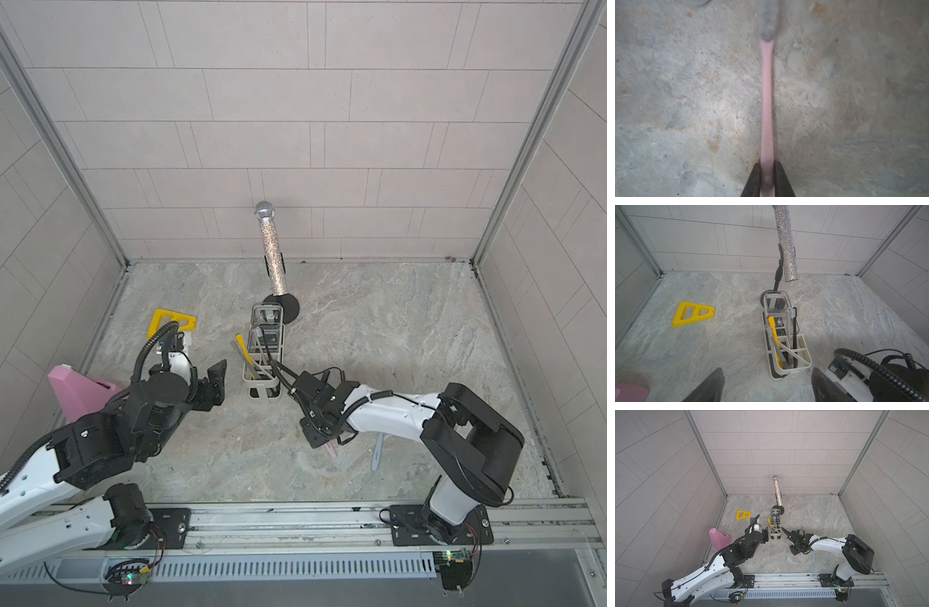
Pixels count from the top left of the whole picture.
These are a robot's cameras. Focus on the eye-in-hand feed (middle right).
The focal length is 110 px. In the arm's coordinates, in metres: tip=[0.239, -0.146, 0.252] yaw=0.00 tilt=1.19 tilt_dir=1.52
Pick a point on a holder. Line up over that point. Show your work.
Holder: at (806, 355)
Where the gripper would land: (754, 397)
Offset right in the image: about 0.108 m
Offset up in the image: about 0.064 m
Image right, in the arm's axes = (cos(yaw), sin(yaw)) = (cos(0.00), sin(0.00)) = (1.000, 0.000)
Image up, in the arm's axes = (-sin(yaw), cos(yaw)) = (0.000, 1.000)
Move = offset right * image right + offset up * image up = 0.108 * (1.000, 0.000) + 0.064 * (0.000, 1.000) = (0.108, 0.064) m
Goal = tip + move = (0.239, -0.146) + (0.108, 0.064) = (0.347, -0.082) m
Length of the move = sqrt(0.108^2 + 0.064^2) = 0.126 m
Lined up already (within 0.02 m)? 0.126 >= 0.02, so no
